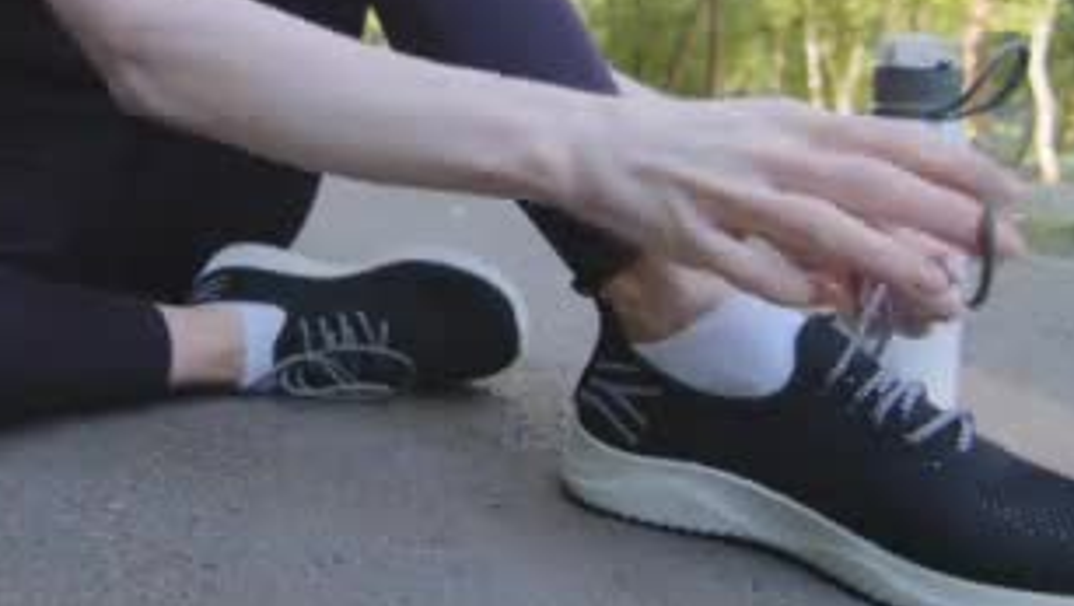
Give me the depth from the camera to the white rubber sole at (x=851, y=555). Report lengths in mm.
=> 556 millimeters
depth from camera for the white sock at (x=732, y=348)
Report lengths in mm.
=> 591 millimeters
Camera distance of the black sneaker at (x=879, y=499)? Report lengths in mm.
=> 551 millimeters
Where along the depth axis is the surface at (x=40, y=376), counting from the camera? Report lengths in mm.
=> 669 millimeters
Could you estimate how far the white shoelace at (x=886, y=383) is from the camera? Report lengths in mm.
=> 587 millimeters
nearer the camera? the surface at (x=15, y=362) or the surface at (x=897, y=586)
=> The surface at (x=897, y=586)
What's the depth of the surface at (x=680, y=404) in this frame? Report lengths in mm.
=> 607 millimeters
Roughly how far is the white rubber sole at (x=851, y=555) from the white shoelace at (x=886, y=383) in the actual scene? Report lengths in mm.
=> 77 millimeters
